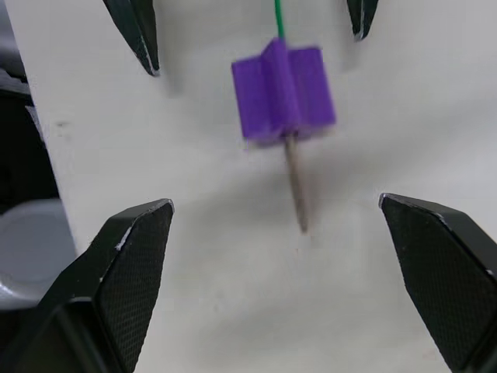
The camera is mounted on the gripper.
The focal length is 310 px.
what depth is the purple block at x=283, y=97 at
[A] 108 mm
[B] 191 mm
A
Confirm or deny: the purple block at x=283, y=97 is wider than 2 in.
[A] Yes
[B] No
B
